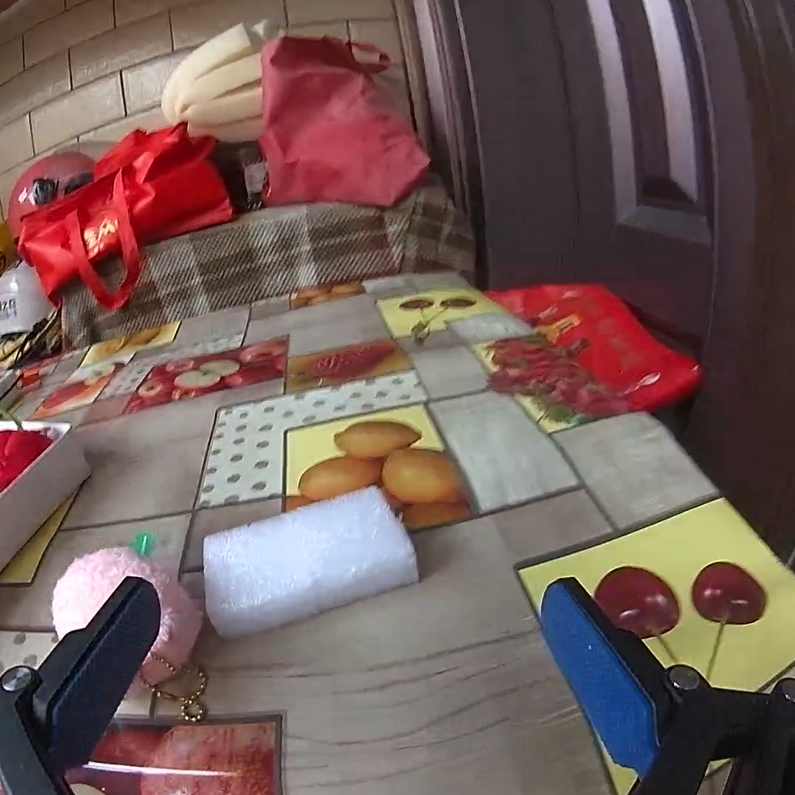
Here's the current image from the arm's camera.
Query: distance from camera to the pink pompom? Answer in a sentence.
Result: The image puts the pink pompom at a depth of 0.161 m.
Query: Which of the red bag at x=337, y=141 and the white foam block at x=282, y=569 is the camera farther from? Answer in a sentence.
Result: Given the red bag at x=337, y=141 and the white foam block at x=282, y=569, the farther one from the lens is the red bag.
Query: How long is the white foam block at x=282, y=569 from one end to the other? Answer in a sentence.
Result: The longest side of the white foam block at x=282, y=569 is approximately 0.089 m.
